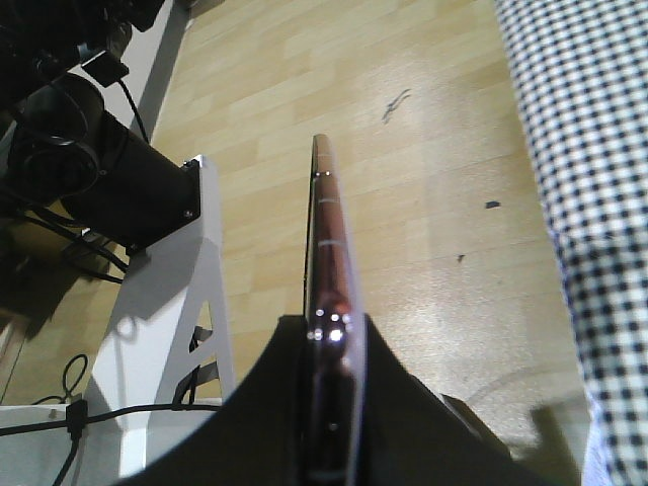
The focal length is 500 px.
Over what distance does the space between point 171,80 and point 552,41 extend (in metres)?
1.888

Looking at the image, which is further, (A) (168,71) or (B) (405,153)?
(A) (168,71)

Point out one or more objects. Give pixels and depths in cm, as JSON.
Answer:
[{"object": "phone", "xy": [324, 233], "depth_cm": 9.0}]

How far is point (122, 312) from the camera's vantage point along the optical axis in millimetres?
507

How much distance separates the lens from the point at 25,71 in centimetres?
32.4

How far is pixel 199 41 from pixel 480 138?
1665 mm

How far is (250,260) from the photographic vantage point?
1.448m

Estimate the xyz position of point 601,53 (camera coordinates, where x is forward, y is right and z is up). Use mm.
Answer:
(658, 358, 229)

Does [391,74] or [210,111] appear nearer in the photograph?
[391,74]

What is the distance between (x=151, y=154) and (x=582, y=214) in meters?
0.472

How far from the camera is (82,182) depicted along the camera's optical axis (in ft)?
1.454

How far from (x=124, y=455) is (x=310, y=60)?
1.787m

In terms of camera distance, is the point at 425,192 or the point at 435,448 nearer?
the point at 435,448

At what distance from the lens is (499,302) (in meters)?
1.116

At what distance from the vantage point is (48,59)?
32.1 centimetres

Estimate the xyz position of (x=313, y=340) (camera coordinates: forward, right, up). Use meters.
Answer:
(0.081, -0.002, -0.018)

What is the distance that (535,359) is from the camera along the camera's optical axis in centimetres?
101.7

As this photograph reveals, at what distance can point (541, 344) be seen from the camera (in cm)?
102.8
